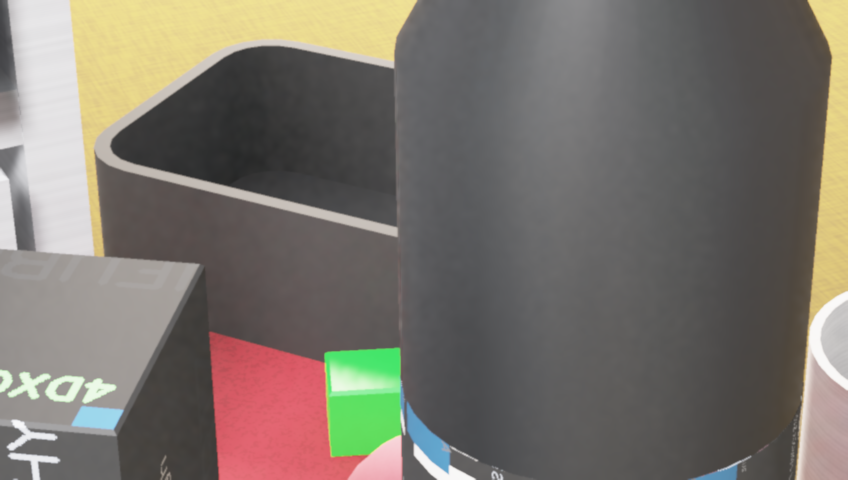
how far away is the cube at (362, 400) from the camera in this shot
Answer: 71 centimeters
how far away is the spot at pixel (626, 460) from the camera in this shot
Answer: 44 centimeters
how far away is the spot at pixel (97, 349) from the camera in this shot
Answer: 40 centimeters
how far away is the spot at pixel (354, 344) from the camera in this shot
Answer: 76 centimeters
how far away is the spot at pixel (99, 162) from the camera in this shot
Answer: 78 centimeters
how far away is the spot at pixel (151, 189) from the camera in this shot
Answer: 77 centimeters
Which of the spot at pixel (283, 317) or the spot at pixel (722, 365) is the shorter distance from the camera?
Answer: the spot at pixel (722, 365)
Tell me how far it is between the spot at pixel (722, 365) and the cube at (362, 400).
Answer: 29 centimeters
